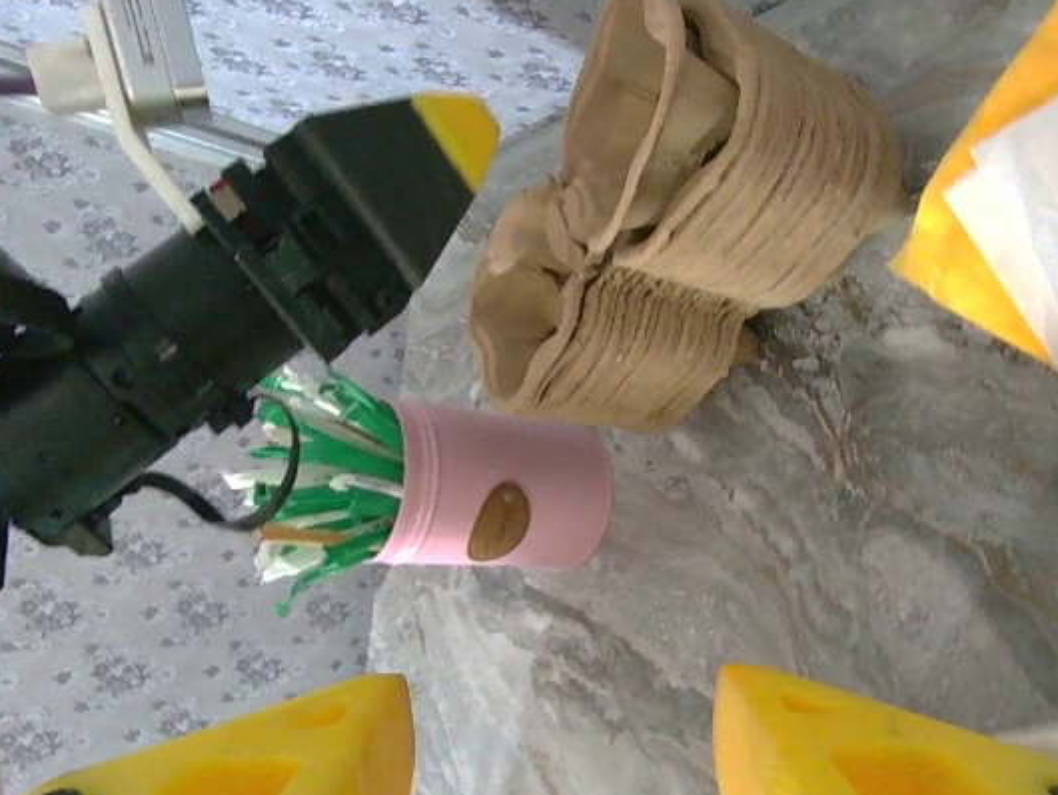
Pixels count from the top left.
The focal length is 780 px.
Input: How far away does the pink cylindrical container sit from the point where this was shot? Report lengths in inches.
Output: 18.8 inches.
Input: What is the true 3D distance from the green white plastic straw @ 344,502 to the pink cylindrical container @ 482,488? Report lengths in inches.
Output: I'd say 3.2 inches.
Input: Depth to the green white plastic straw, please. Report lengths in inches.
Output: Maybe 17.9 inches.
